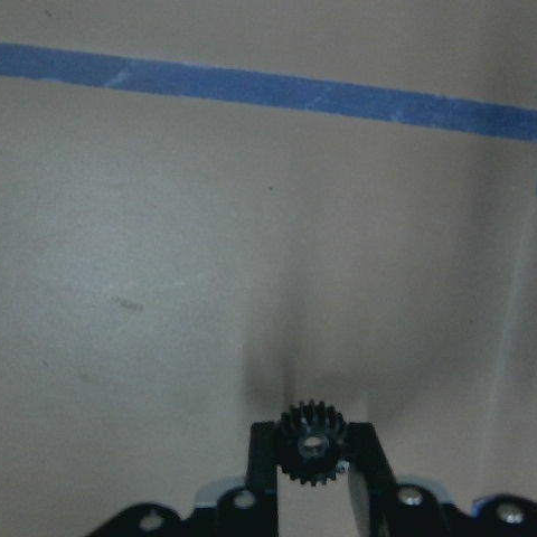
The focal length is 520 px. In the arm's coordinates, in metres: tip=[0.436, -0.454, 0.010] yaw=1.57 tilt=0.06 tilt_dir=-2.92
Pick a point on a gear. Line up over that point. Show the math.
Gear: at (311, 431)
Going straight down, the gripper lands at: (311, 455)
Offset right in the picture ≈ 0.000 m
Offset up in the picture ≈ 0.011 m
Picture right, in the arm's axes = (cos(yaw), sin(yaw)) = (cos(1.57), sin(1.57)) = (0.001, 1.000)
Picture up, in the arm's axes = (-sin(yaw), cos(yaw)) = (-1.000, 0.001)
Move = offset right * picture right + offset up * picture up = 0.000 * (0.001, 1.000) + 0.011 * (-1.000, 0.001) = (-0.011, 0.000) m
New position = tip + move = (0.436, -0.454) + (-0.011, 0.000) = (0.425, -0.454) m
Length of the move = sqrt((-0.011)^2 + 0.000^2) = 0.011 m
Already lined up (within 0.02 m)? 0.011 < 0.02, so yes
